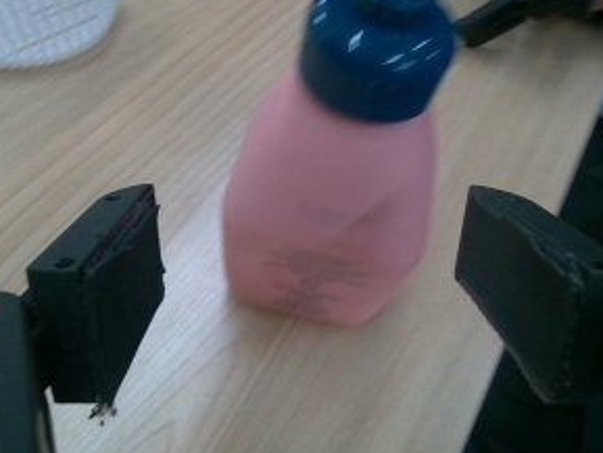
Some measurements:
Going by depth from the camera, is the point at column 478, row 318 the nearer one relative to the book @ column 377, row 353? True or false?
I can't spot any book.
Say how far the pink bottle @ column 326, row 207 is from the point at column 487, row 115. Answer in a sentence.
Taking depth into account, the pink bottle @ column 326, row 207 and the point at column 487, row 115 are 200mm apart.
